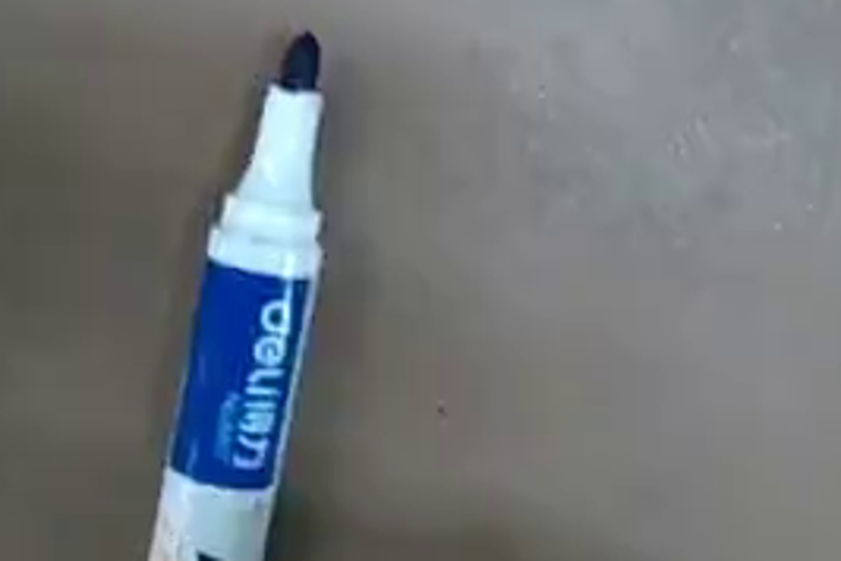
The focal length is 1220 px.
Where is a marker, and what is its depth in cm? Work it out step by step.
Position in the image: (212, 512)
Opposite edges: (161, 494), (272, 515)
Size in the image = √((272 - 161)² + (515 - 494)²) = 113 px
Physical size ≈ 1.5 cm
Distance = focal length × physical size / size in the image = 1220 × 1.5 / 113 = 16.2 cm
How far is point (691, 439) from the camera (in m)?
0.16
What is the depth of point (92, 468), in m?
0.17
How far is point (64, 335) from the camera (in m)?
0.17
